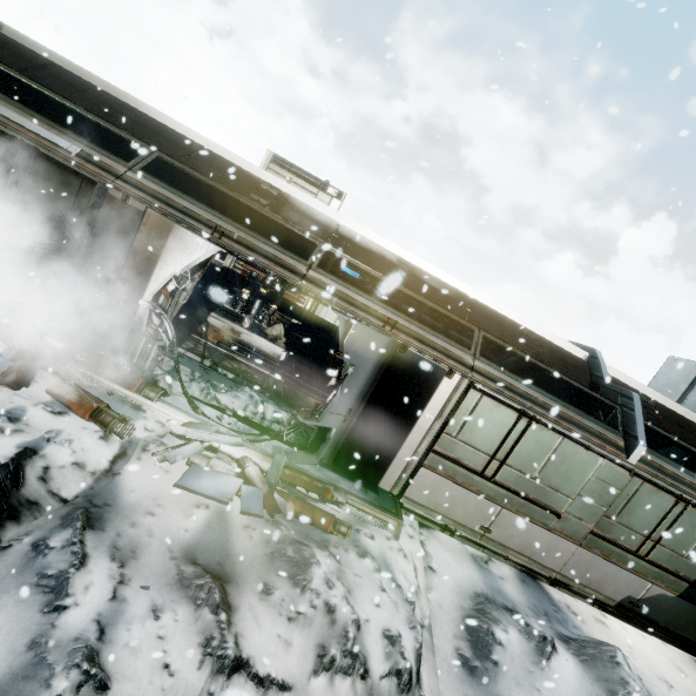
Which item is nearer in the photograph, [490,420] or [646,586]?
[490,420]

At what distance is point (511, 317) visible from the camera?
9.74m

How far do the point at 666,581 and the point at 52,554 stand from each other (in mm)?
10481

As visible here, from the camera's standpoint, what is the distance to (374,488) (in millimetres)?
7178

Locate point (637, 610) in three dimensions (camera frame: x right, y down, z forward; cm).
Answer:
(597, 543, 773)

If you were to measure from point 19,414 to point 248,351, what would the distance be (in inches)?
319

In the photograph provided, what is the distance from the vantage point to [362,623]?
414cm

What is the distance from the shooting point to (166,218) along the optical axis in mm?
5941

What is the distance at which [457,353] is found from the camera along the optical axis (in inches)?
285

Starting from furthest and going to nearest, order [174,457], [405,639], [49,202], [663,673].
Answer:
[663,673] > [49,202] > [174,457] > [405,639]

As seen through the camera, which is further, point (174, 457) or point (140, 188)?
point (140, 188)

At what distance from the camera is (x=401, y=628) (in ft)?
14.2

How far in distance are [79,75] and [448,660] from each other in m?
13.4

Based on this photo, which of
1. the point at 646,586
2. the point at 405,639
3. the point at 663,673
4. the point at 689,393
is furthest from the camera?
the point at 689,393

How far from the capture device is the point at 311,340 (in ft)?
49.7

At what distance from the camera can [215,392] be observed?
7225 millimetres

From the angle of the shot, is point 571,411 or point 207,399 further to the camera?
point 571,411

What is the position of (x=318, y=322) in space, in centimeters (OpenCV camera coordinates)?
(-119, -100, 1503)

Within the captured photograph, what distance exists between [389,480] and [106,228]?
6884mm

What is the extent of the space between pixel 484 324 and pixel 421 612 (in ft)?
19.7

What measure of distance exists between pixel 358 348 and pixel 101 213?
4.99 meters

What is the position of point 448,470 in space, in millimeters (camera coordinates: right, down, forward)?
(1908, 2329, 7110)

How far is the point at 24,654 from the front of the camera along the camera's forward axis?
8.97ft
